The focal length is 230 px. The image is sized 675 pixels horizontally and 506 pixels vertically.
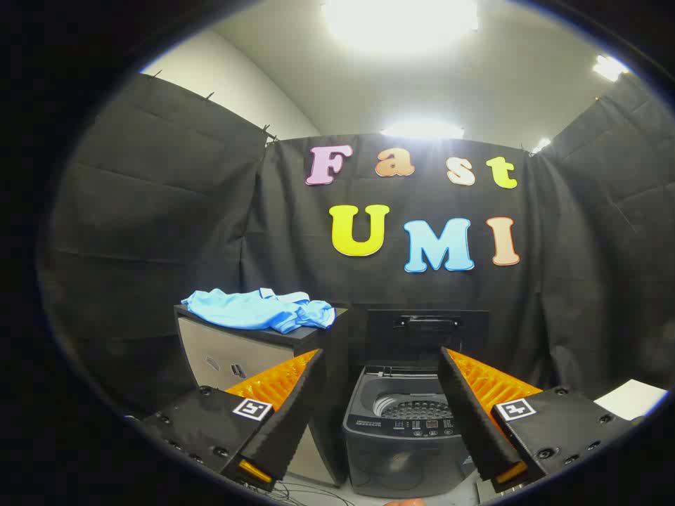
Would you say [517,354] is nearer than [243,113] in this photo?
Yes

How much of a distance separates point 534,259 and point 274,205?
5.126ft

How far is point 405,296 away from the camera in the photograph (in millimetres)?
1118

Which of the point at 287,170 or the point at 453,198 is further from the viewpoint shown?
the point at 287,170

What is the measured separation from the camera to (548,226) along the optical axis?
82.7cm

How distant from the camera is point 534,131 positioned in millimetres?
1479

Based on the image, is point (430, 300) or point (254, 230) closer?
point (430, 300)

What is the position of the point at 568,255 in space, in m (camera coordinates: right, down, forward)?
(1.086, 0.008, 0.653)

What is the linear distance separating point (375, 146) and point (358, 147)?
0.110 meters

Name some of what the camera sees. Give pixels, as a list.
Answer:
- small dark-grey plastic washing machine (399, 438)
- flat white sheet (631, 398)

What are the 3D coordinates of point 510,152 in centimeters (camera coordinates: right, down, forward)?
(109.4, -80.5, 103.0)

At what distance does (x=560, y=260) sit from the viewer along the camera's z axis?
0.707 m

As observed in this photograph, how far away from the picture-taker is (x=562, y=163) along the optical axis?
0.628 meters

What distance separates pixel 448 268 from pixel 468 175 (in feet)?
2.192

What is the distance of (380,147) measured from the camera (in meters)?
1.300

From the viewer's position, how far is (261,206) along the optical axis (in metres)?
1.311

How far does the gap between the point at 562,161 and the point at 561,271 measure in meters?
0.689

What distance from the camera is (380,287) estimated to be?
1.167 meters
